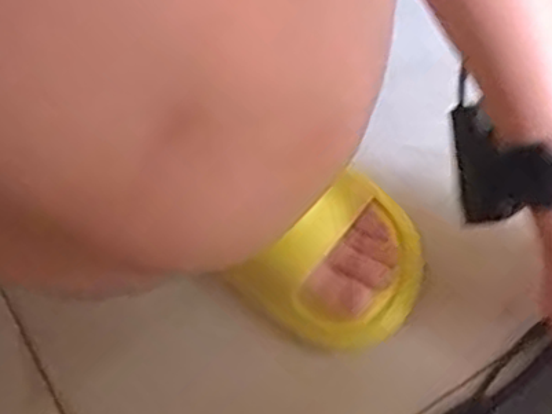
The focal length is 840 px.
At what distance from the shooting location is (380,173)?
590 mm

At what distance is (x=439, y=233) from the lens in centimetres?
57.5

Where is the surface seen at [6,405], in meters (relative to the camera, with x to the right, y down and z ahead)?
(-0.173, 0.129, 0.569)

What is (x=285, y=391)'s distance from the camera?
0.548 metres

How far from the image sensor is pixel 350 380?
54.2cm

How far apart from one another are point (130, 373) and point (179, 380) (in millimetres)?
33

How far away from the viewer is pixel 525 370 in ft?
1.628

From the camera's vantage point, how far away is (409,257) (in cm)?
53.8

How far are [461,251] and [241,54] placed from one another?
1.375 ft

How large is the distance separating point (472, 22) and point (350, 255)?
7.28 inches

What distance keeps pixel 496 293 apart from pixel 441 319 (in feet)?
0.135

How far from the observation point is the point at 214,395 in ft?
1.825

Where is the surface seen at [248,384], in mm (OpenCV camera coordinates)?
(-17, 117, 555)

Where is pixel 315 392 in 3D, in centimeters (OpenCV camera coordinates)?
(2.6, 12.1, 54.3)

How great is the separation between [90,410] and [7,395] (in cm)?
5.6

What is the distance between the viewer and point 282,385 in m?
0.550

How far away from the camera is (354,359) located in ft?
1.799

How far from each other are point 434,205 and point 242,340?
161 mm
